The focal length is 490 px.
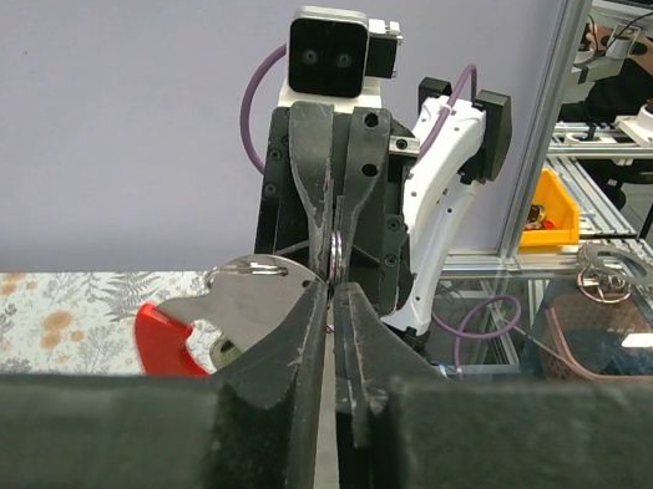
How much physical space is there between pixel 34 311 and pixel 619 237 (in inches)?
43.45

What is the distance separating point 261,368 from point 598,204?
1.162 m

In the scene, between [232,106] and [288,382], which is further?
[232,106]

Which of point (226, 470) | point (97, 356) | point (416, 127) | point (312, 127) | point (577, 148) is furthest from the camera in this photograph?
point (577, 148)

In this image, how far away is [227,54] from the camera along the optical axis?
70.4 centimetres

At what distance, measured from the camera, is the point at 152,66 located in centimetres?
71.4

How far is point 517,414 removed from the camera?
3.2cm

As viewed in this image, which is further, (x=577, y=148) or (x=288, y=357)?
(x=577, y=148)

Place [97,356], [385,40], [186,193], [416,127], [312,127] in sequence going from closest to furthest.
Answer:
[312,127] → [385,40] → [416,127] → [97,356] → [186,193]

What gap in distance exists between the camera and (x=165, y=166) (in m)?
0.816

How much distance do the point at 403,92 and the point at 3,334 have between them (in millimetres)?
736

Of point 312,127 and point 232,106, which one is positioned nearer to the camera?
point 312,127

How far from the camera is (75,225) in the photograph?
2.915ft

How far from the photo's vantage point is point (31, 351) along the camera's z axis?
74.9cm

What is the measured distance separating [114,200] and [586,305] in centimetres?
83.9

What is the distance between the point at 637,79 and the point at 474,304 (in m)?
0.960

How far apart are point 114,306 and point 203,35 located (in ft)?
1.521

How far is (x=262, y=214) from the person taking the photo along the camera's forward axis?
246mm

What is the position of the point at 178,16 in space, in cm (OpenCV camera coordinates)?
(-20.7, -32.0, 67.2)

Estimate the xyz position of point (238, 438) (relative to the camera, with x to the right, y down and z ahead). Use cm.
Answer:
(-0.7, 1.5, 3.8)

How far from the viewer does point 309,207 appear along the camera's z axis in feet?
0.613

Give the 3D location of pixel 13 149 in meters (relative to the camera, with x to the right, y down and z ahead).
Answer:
(-0.514, -0.156, 0.797)

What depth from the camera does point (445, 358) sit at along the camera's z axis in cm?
73.3
